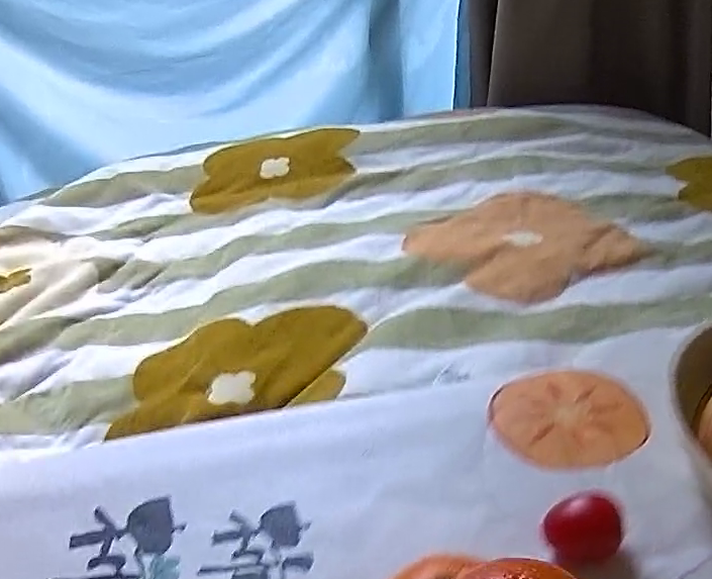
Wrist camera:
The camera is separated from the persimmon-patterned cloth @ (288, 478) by 14 inches.
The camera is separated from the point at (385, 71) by 65 inches.
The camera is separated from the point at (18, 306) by 39 inches.
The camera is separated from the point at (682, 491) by 13 inches.
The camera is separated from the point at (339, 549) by 13 inches.
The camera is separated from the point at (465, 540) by 13 inches.
